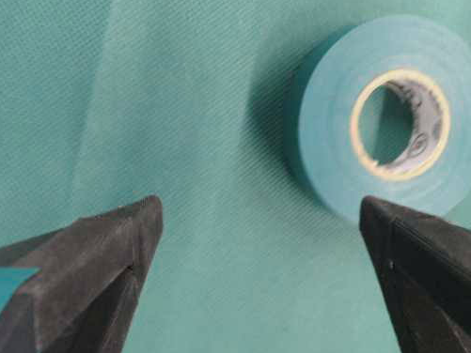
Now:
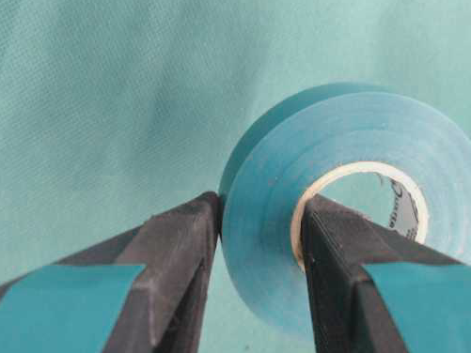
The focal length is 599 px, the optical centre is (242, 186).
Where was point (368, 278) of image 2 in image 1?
on the gripper
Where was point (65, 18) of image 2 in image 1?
[156, 33]
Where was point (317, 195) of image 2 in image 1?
moved
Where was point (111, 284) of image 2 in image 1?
on the gripper
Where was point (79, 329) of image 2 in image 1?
on the gripper
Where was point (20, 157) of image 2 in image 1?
[118, 183]
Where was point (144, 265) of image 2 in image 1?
on the gripper
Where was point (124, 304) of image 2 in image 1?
on the gripper
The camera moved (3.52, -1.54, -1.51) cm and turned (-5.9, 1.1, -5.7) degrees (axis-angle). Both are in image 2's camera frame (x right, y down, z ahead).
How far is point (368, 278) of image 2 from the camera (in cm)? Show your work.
Match in image 1: it moves with the camera, so can't triangulate
Depth ≈ 8.4 cm
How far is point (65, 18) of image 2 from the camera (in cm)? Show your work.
Match in image 1: (156, 33)
Lens distortion: small
With the camera's turn undone = (156, 33) rotated by (5.9, -1.1, 5.7) degrees = (161, -44)
Disparity in x = 161 - 65 = 96 px
Pixels from centre = 161 - 242 = -81 px
Depth = (focal length · move right - pixels from centre · move ahead) / disparity = (599 · 3.52 - (-81) · (-1.51)) / 96 = (2108.48 - 122.31) / 96 = 1986.17 / 96 = 20.7 cm
